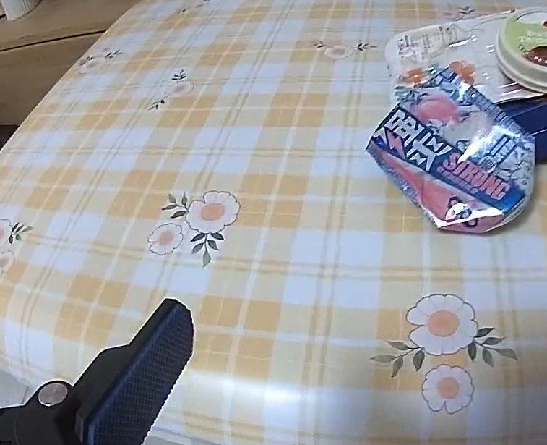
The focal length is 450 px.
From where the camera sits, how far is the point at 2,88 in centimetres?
93.7

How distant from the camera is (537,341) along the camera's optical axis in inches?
8.17

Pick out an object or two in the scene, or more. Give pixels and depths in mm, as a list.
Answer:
- sideboard [33, 38]: 803 mm
- table [256, 154]: 348 mm

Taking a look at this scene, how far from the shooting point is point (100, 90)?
46.8 centimetres

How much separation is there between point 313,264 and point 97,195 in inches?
7.71

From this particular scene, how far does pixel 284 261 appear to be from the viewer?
0.28m

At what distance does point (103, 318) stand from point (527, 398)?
0.837ft

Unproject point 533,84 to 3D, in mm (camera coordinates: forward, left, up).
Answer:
(269, -185, 98)

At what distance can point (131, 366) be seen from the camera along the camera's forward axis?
91 mm

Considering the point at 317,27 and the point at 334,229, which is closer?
the point at 334,229

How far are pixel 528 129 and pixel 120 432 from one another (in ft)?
0.97

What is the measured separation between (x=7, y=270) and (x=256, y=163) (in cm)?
22.6

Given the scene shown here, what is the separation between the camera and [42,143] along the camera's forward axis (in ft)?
1.39

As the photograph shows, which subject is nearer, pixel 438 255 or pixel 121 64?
pixel 438 255

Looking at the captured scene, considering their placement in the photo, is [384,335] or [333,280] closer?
[384,335]

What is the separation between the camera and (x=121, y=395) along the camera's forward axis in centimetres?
8.5

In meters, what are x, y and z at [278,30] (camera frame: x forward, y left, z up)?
(0.484, 0.000, 0.221)

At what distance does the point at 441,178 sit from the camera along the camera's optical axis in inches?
10.54
